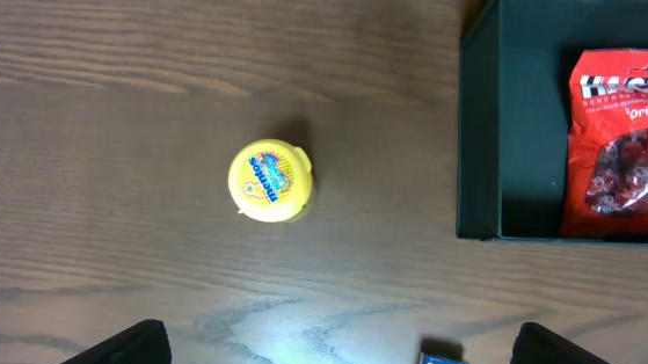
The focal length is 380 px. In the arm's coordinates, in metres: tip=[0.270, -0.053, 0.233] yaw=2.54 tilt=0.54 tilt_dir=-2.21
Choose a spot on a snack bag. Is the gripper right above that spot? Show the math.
Snack bag: at (638, 87)
Spot straight below the gripper: (330, 269)
Error right in the picture ≈ 0.248 m
Error up in the picture ≈ 0.151 m
Picture right, in the arm's axes = (cos(yaw), sin(yaw)) = (cos(2.54), sin(2.54)) = (-0.824, 0.566)
Picture up, in the arm's axes = (-sin(yaw), cos(yaw)) = (-0.566, -0.824)
Move = error right × picture right + error up × picture up = 0.248 × (-0.824, 0.566) + 0.151 × (-0.566, -0.824) = (-0.290, 0.016) m
Target = tip + move = (0.270, -0.053) + (-0.290, 0.016) = (-0.020, -0.037) m
Distance to move = √((-0.290)² + 0.016²) = 0.290 m
Lined up (within 0.02 m)? 0.290 ≥ 0.02, so no
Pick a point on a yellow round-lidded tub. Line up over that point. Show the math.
Yellow round-lidded tub: at (271, 181)
Spot straight below the gripper: (330, 269)
Error right in the picture ≈ -0.039 m
Error up in the picture ≈ 0.064 m
Picture right, in the arm's axes = (cos(yaw), sin(yaw)) = (cos(2.54), sin(2.54)) = (-0.824, 0.566)
Picture up, in the arm's axes = (-sin(yaw), cos(yaw)) = (-0.566, -0.824)
Move = error right × picture right + error up × picture up = -0.039 × (-0.824, 0.566) + 0.064 × (-0.566, -0.824) = (-0.004, -0.075) m
Target = tip + move = (0.270, -0.053) + (-0.004, -0.075) = (0.266, -0.128) m
Distance to move = √((-0.004)² + (-0.075)²) = 0.075 m
Lined up to begin with (within 0.02 m)? 0.075 ≥ 0.02, so no
